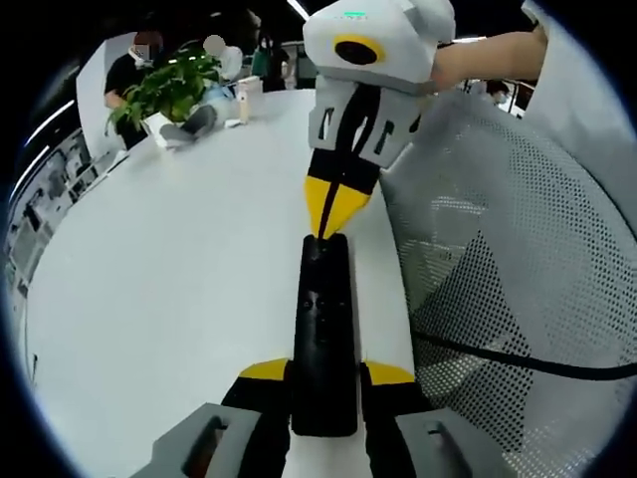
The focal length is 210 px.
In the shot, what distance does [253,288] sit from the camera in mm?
159

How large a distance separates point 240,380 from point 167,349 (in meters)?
0.10

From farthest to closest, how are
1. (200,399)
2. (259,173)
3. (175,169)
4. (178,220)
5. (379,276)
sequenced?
(175,169)
(259,173)
(178,220)
(379,276)
(200,399)

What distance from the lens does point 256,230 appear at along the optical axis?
200 mm

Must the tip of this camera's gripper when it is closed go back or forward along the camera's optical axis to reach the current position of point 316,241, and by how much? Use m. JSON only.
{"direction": "forward", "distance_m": 0.040}

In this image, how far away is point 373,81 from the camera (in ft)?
0.32

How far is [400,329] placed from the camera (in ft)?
0.46

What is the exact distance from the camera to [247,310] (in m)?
0.15

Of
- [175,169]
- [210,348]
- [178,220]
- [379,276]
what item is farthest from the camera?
[175,169]

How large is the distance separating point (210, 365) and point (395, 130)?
0.660 feet

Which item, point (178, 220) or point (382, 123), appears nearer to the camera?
point (382, 123)

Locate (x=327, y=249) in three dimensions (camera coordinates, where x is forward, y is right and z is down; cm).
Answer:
(15.9, -0.1, -0.5)

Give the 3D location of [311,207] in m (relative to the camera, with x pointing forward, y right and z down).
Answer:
(0.150, -0.014, -0.035)

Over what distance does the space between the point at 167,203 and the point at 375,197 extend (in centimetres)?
29.4

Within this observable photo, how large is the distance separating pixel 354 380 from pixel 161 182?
427mm

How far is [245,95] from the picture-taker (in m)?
0.40

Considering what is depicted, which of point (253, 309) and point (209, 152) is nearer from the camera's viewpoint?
point (253, 309)

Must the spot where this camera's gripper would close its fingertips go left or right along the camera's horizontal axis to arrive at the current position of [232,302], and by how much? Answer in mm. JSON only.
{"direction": "left", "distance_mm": 74}

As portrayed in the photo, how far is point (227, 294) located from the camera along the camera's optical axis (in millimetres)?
154

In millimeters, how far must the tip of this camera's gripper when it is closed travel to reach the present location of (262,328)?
48

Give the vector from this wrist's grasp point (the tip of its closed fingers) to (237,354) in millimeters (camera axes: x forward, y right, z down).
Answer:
(0, -61, 17)

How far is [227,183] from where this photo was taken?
260 millimetres

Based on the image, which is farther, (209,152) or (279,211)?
(209,152)

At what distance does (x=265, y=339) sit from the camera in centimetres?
13.3

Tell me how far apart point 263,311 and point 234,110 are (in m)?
0.64

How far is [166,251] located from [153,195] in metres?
0.18

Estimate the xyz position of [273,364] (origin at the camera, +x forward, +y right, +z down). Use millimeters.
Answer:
(93, -28, 54)
